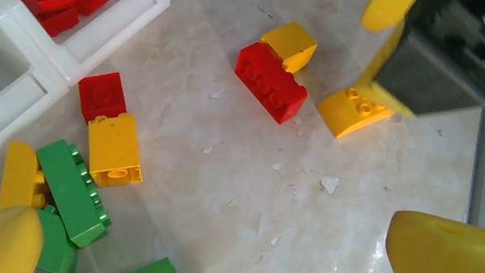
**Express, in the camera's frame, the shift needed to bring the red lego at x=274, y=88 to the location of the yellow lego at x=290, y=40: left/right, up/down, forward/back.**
1.9 cm to the right, 4.2 cm up, 2.6 cm forward

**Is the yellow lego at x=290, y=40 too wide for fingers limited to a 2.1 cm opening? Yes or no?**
yes

